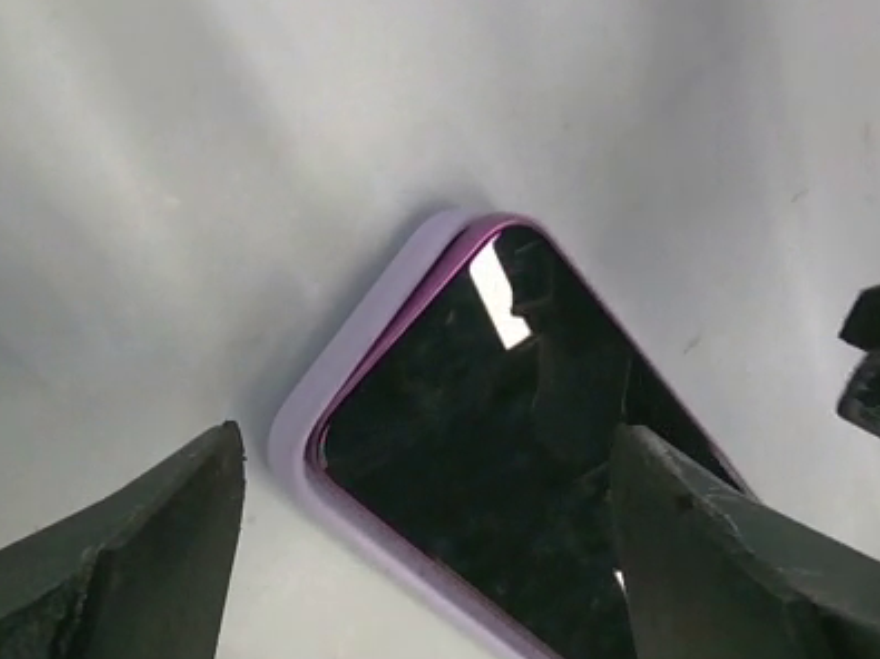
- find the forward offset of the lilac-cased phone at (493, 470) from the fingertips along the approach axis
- 0.9 inches.
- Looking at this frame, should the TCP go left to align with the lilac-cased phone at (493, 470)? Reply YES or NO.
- NO.
